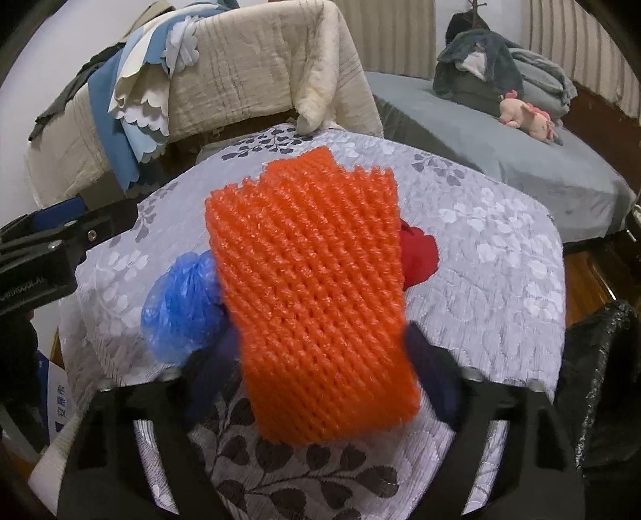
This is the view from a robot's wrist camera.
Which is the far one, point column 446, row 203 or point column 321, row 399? Point column 446, row 203.
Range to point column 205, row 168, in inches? ~14.1 inches.
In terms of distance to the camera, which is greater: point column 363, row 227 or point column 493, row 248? Point column 493, row 248.
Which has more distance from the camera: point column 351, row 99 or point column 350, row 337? Point column 351, row 99.
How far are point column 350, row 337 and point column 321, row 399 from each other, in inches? ~1.4 inches.
